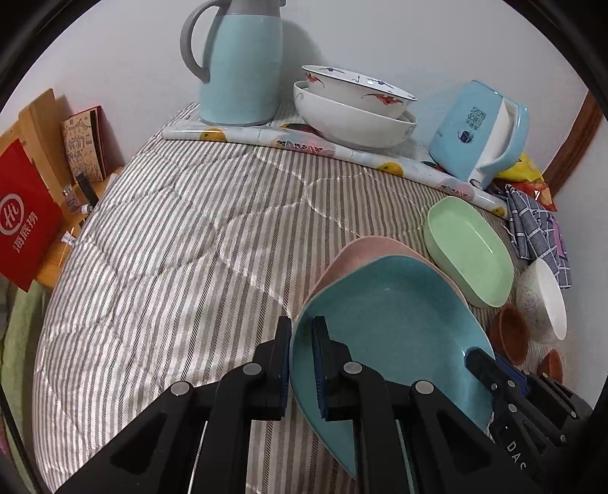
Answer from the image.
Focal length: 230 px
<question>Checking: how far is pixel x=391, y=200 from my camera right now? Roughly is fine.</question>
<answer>Roughly 27 cm.</answer>
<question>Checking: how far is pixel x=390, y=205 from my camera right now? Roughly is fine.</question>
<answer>Roughly 26 cm.</answer>
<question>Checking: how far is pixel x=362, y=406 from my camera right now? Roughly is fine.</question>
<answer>Roughly 6 cm.</answer>
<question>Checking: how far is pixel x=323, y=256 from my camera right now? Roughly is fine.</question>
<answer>Roughly 21 cm.</answer>
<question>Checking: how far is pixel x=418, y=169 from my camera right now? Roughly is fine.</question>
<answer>Roughly 29 cm.</answer>
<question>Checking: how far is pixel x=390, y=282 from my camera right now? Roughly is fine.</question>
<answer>Roughly 15 cm.</answer>
